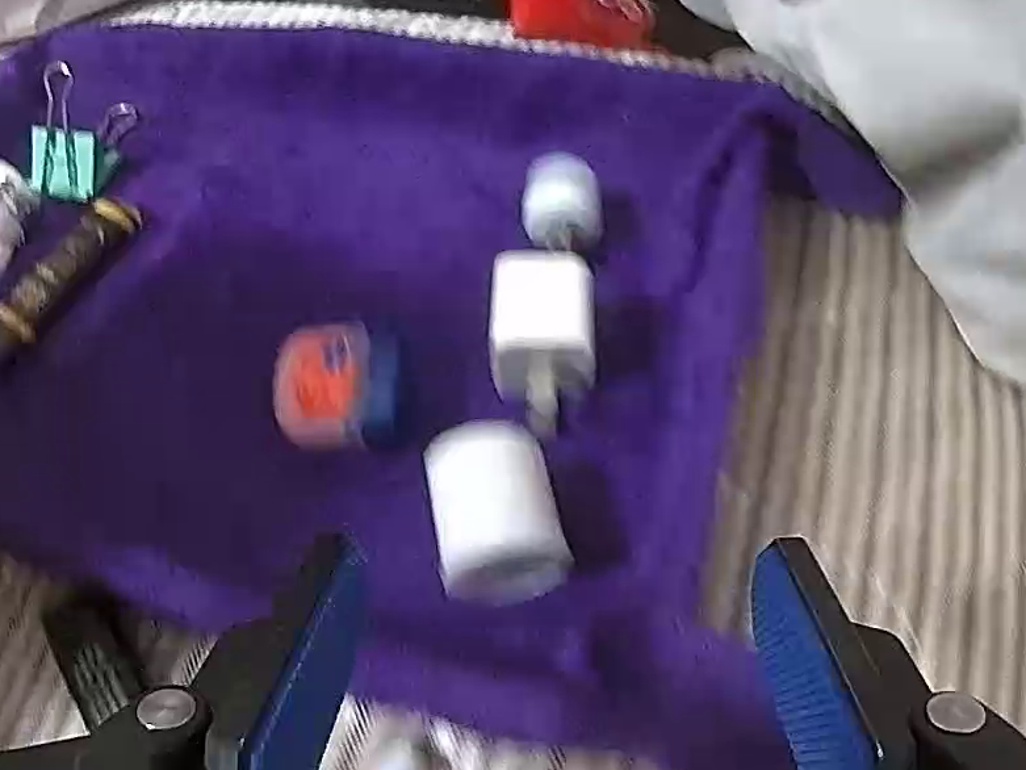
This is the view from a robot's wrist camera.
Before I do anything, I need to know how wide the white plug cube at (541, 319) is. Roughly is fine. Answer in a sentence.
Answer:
Width-wise, the white plug cube at (541, 319) comes in at 1 inch.
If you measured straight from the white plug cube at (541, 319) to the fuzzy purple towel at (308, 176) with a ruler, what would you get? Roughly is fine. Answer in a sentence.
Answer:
The white plug cube at (541, 319) and the fuzzy purple towel at (308, 176) sit about 5 inches from each other.
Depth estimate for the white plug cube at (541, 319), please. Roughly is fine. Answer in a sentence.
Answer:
The white plug cube at (541, 319) sits 8 inches from the camera.
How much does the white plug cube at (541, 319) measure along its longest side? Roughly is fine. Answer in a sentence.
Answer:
The longest measurement of the white plug cube at (541, 319) is around 2 inches.
